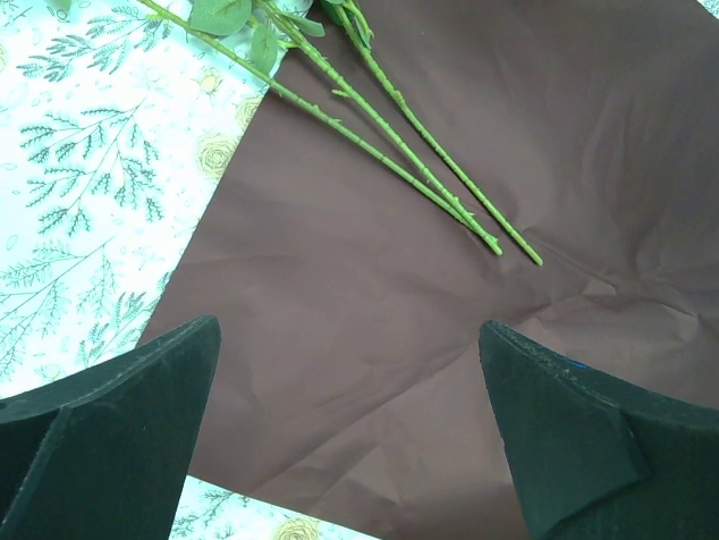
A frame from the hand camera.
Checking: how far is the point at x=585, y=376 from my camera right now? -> Roughly 95 millimetres
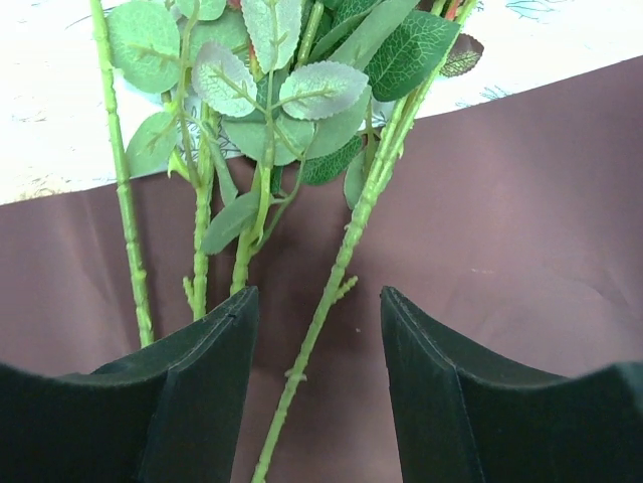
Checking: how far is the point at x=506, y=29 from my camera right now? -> Roughly 175 millimetres
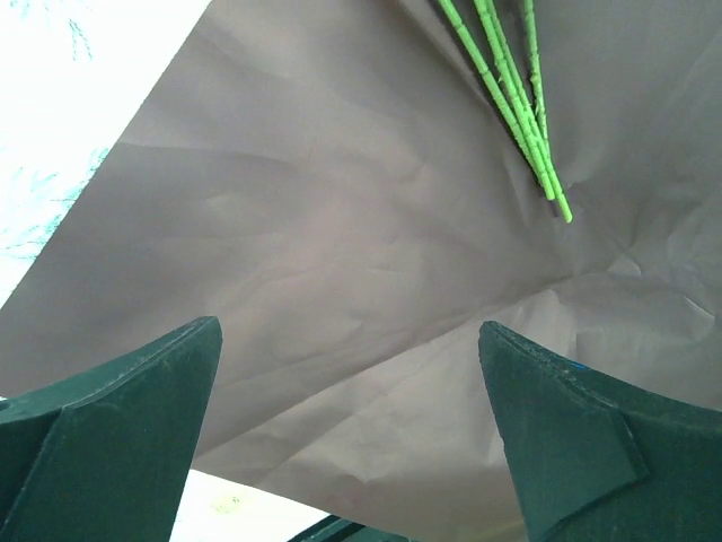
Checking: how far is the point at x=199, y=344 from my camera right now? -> Roughly 130 millimetres
